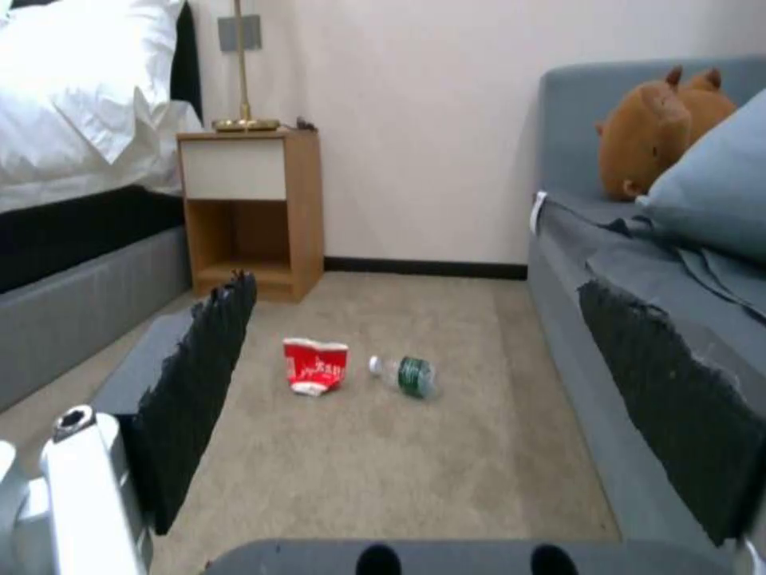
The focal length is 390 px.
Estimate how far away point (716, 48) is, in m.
1.233
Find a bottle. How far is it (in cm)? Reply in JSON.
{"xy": [413, 376], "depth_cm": 86.5}
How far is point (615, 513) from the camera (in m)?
0.593
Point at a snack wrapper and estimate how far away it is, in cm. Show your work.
Pixel: (315, 364)
Opposite edges: (285, 365), (345, 371)
Size in pixels = √((345 − 285)² + (371 − 365)²) = 60 px
Real size ≈ 15.0 cm
Depth = focal length × real size / size in pixels = 390 × 15.0 / 60 = 97.5 cm
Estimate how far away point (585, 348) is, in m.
0.696
